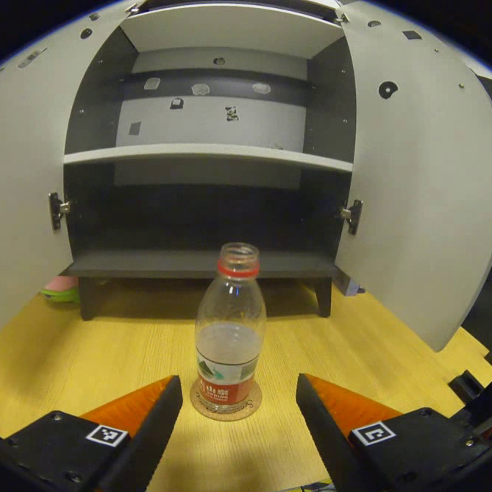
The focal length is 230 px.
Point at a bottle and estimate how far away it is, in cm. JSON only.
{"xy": [230, 315], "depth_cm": 16.8}
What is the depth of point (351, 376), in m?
0.301
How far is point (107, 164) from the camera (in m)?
0.425
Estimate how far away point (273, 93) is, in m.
0.456
